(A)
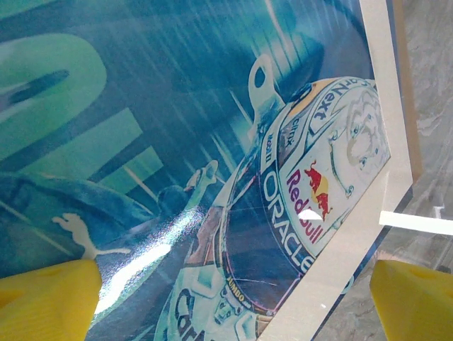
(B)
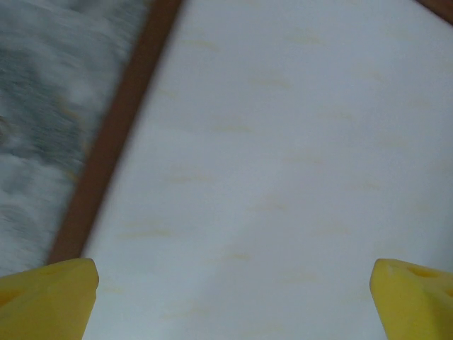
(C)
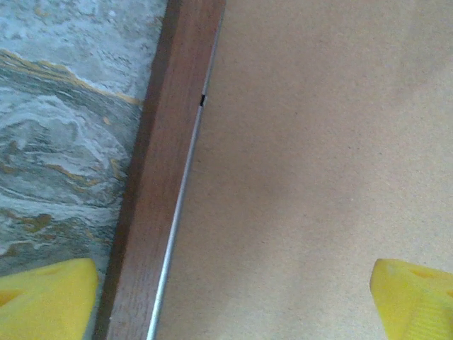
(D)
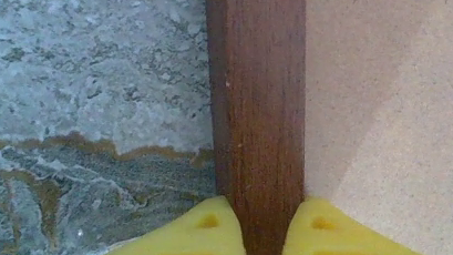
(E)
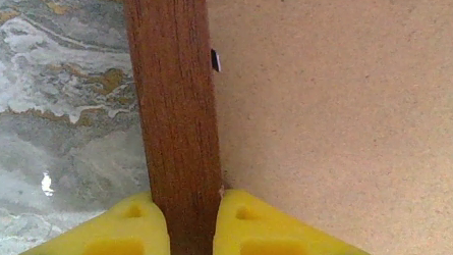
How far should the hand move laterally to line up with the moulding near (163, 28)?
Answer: 0.2 in to the left
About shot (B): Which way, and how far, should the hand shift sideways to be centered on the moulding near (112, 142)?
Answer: 3.0 in to the left
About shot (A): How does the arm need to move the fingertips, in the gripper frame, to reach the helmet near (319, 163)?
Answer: 1.9 in to the right, 0.3 in up and 3.1 in forward
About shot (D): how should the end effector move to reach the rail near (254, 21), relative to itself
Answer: 0.1 in to the left, 1.8 in up and 0.2 in forward
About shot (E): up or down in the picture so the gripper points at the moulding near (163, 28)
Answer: up
